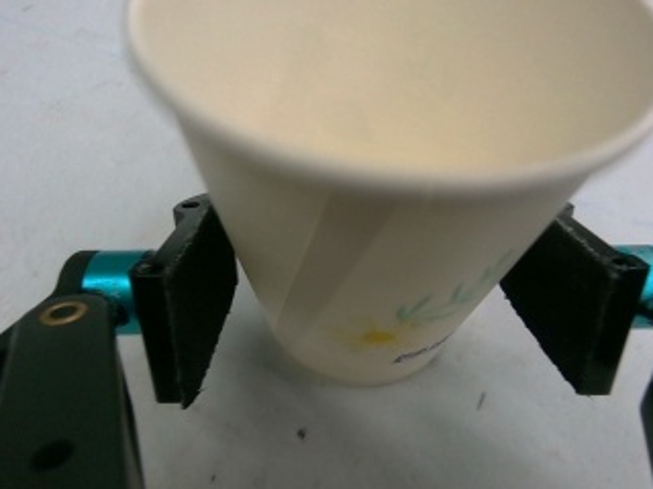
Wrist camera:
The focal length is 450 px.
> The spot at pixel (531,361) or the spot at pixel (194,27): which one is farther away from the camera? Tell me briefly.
I think the spot at pixel (531,361).
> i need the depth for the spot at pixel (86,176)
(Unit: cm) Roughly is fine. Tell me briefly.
The depth is 15 centimetres.
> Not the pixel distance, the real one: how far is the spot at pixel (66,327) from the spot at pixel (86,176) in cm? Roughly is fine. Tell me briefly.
Looks like 10 centimetres.
